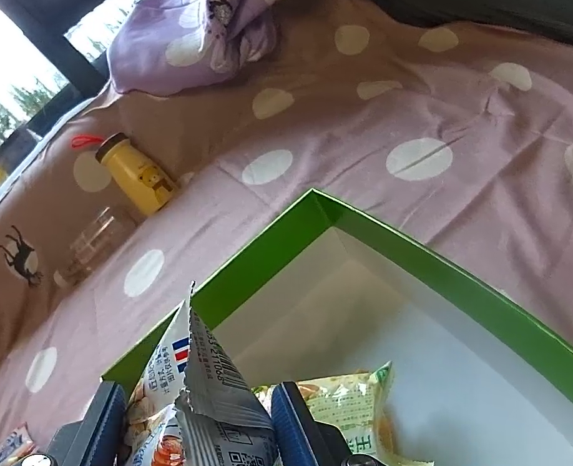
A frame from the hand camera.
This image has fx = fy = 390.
Does the white snack packet located at (214, 426) appear closer to the camera than the yellow-green snack bag located at (351, 408) in this picture? (Y/N)

Y.

Estimate how far from the lens the spot at pixel (158, 303) is. (Unit: cm)

Approx. 38 cm.

Going by depth from the camera, is the spot at pixel (195, 49) the nearer one relative to the spot at pixel (256, 440)? (Y/N)

N.

Depth to the spot at pixel (130, 336), please. (Unit: cm)

Approx. 37 cm.

How far is the spot at pixel (52, 50) from where the picture was taken in cm?

Approx. 95 cm.

